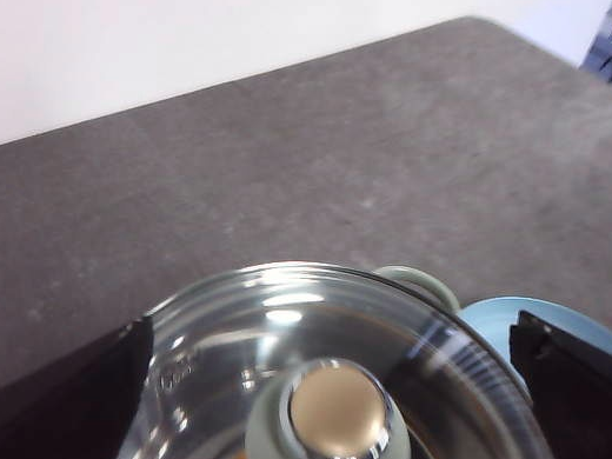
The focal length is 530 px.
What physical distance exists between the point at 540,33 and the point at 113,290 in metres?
1.167

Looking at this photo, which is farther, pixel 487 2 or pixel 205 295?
pixel 487 2

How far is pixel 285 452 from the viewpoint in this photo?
0.214 m

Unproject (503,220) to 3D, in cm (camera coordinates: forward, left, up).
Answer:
(59.4, -22.3, 1.0)

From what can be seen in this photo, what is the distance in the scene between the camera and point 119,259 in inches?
19.78

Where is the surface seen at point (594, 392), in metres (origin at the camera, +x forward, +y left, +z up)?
(0.097, -0.053, -0.030)

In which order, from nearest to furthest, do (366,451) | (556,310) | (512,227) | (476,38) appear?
(366,451)
(556,310)
(512,227)
(476,38)

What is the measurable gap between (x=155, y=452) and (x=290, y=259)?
0.248 metres

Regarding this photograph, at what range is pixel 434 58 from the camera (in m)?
0.854

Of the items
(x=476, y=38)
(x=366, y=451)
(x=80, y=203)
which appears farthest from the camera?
(x=476, y=38)

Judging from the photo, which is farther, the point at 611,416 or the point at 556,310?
the point at 556,310

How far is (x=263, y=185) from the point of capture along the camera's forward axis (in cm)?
59.4

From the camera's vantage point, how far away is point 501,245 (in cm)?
56.6

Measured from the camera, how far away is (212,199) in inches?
22.44

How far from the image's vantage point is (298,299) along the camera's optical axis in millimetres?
327

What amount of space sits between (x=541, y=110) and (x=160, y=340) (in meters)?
0.683

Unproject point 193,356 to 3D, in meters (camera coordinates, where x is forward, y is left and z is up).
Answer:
(0.310, 0.064, -0.072)

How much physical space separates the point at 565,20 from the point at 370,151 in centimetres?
92.4

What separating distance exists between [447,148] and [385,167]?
3.96 inches

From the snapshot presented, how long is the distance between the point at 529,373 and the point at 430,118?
0.643 meters

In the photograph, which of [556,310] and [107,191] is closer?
[556,310]

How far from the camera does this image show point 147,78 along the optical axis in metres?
0.660

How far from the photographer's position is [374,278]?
0.326 metres
